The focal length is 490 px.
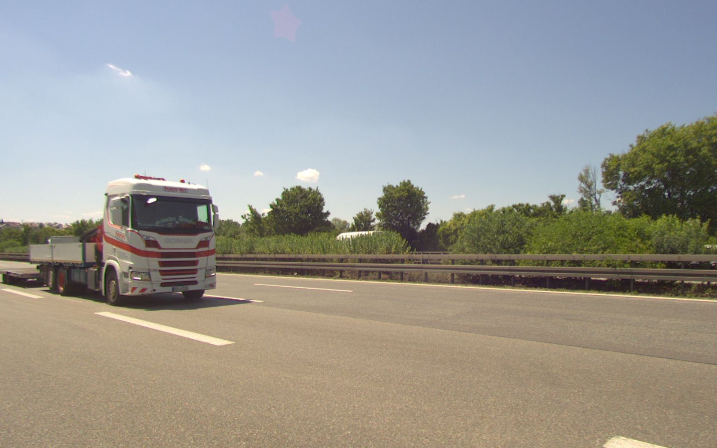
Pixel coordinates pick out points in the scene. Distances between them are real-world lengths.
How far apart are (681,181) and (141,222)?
3424cm

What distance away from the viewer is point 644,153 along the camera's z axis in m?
34.2

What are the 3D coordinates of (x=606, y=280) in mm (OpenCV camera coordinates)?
(8117, 1781, 15438)

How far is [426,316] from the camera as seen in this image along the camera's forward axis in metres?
10.5

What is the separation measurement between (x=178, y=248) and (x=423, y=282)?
9.66 meters

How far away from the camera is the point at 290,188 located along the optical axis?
219 ft

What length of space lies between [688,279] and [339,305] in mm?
9635

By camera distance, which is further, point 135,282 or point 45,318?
point 135,282

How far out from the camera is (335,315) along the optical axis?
1090 centimetres

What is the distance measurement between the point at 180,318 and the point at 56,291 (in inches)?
413

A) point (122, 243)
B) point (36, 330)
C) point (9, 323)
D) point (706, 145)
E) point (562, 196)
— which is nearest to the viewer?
point (36, 330)

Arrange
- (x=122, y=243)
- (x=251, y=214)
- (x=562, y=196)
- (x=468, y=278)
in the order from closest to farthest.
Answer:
1. (x=122, y=243)
2. (x=468, y=278)
3. (x=562, y=196)
4. (x=251, y=214)

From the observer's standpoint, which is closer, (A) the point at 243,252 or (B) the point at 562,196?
(A) the point at 243,252

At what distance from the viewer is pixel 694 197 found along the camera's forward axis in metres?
32.7

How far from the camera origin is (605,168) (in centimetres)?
3699

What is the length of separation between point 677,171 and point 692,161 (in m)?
2.35

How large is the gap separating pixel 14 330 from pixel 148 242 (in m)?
5.55

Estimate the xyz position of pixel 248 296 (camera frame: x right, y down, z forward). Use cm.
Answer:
(-365, 235, 1635)

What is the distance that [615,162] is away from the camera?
1449 inches

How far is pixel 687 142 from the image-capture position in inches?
1260

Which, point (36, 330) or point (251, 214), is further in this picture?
point (251, 214)

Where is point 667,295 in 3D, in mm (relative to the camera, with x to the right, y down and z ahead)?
(8674, 1959, 13170)

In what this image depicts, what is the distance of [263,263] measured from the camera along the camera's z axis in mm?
29666
